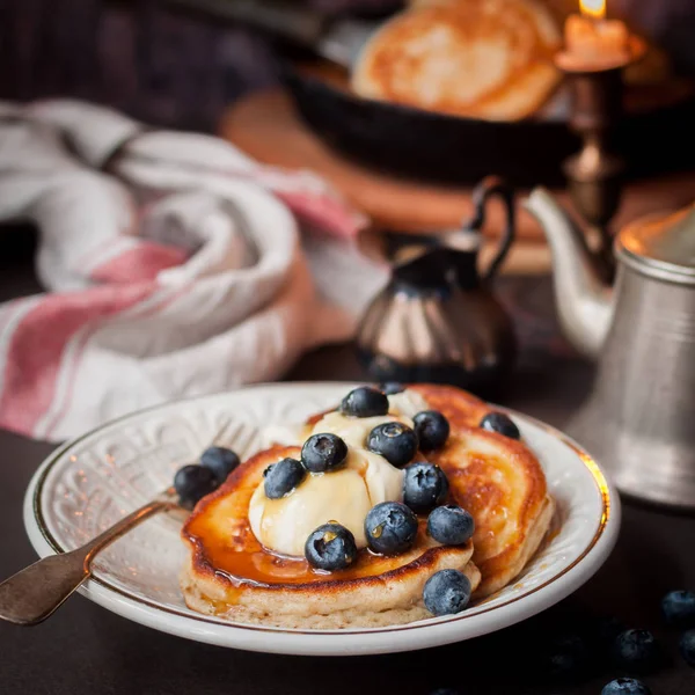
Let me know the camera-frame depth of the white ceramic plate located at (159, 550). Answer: 54.5 centimetres
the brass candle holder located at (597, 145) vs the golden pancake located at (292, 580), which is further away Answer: the brass candle holder
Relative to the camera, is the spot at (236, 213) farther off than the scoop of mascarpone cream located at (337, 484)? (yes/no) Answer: yes
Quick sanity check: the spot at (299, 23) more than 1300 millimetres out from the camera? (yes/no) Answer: no
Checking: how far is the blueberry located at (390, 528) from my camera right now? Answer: 49.1 centimetres
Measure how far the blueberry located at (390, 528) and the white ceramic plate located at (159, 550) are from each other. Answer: 9.4 centimetres
